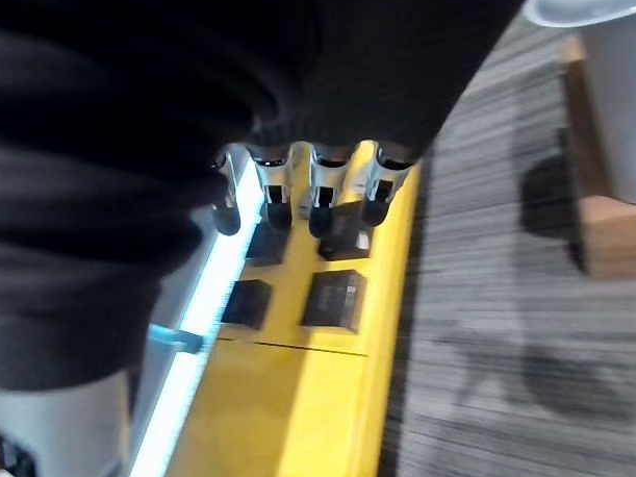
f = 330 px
Question: Camera distance of pixel (406, 273)?
Answer: 699 mm.

Question: Pixel (505, 165) and pixel (635, 166): which one is nearer to the camera?
Answer: Pixel (635, 166).

Question: Which of these two is further from the camera: pixel (491, 382), pixel (425, 10)?
Answer: Pixel (491, 382).

Question: Need the farther of pixel (277, 151) and pixel (492, 76) from the camera.
Answer: Pixel (492, 76).

Question: Let me check the distance from pixel (425, 10) to pixel (277, 151).
Answer: 95 mm.

Question: How far is pixel (491, 382) located from pixel (635, 166)?
Answer: 352 mm.

